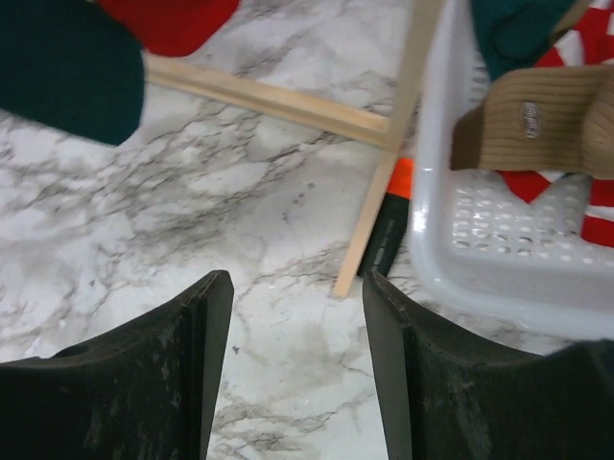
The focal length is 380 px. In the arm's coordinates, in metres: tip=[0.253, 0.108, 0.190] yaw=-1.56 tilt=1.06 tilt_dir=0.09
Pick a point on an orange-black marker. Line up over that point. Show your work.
Orange-black marker: at (387, 235)
Spot straight below the gripper: (334, 291)
Gap right in the image ≈ 0.043 m
Gap up in the image ≈ 0.045 m
Image right, in the arm's axes = (cos(yaw), sin(yaw)) = (cos(-1.56), sin(-1.56)) = (0.011, -1.000)
Image up, in the arm's axes = (-sin(yaw), cos(yaw)) = (1.000, 0.011)
Move = gap right × image right + gap up × image up = 0.043 × (0.011, -1.000) + 0.045 × (1.000, 0.011) = (0.045, -0.043) m
Goal = tip + move = (0.253, 0.108) + (0.045, -0.043) = (0.298, 0.065) m
Distance to move = √(0.045² + (-0.043)²) = 0.062 m
Already lined up (within 0.02 m)? 0.062 ≥ 0.02, so no
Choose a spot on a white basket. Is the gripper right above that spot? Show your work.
White basket: at (493, 254)
Spot straight below the gripper: (334, 291)
Gap right in the image ≈ 0.127 m
Gap up in the image ≈ 0.027 m
Image right, in the arm's axes = (cos(yaw), sin(yaw)) = (cos(-1.56), sin(-1.56)) = (0.011, -1.000)
Image up, in the arm's axes = (-sin(yaw), cos(yaw)) = (1.000, 0.011)
Move = gap right × image right + gap up × image up = 0.127 × (0.011, -1.000) + 0.027 × (1.000, 0.011) = (0.028, -0.127) m
Goal = tip + move = (0.253, 0.108) + (0.028, -0.127) = (0.281, -0.019) m
Distance to move = √(0.028² + (-0.127)²) = 0.130 m
Lined up (within 0.02 m)? 0.130 ≥ 0.02, so no
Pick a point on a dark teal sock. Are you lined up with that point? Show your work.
Dark teal sock: at (71, 72)
Spot straight below the gripper: (334, 291)
Gap right in the image ≈ -0.111 m
Gap up in the image ≈ 0.105 m
Image right, in the arm's axes = (cos(yaw), sin(yaw)) = (cos(-1.56), sin(-1.56)) = (0.011, -1.000)
Image up, in the arm's axes = (-sin(yaw), cos(yaw)) = (1.000, 0.011)
Move = gap right × image right + gap up × image up = -0.111 × (0.011, -1.000) + 0.105 × (1.000, 0.011) = (0.104, 0.112) m
Goal = tip + move = (0.253, 0.108) + (0.104, 0.112) = (0.357, 0.220) m
Distance to move = √(0.104² + 0.112²) = 0.153 m
Lined up (within 0.02 m)? 0.153 ≥ 0.02, so no
